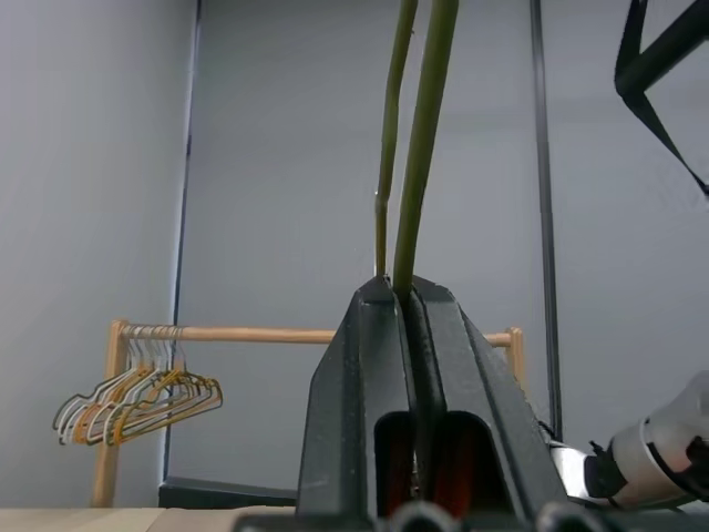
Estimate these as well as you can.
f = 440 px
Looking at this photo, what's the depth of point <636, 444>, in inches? That's 13.6 in.
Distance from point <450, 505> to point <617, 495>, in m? Straight line: 0.397 m.
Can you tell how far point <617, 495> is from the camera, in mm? I'd say 363 mm.
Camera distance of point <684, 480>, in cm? Looks like 30.7 cm.
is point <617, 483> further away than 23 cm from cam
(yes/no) yes
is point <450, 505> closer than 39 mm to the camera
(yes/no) no
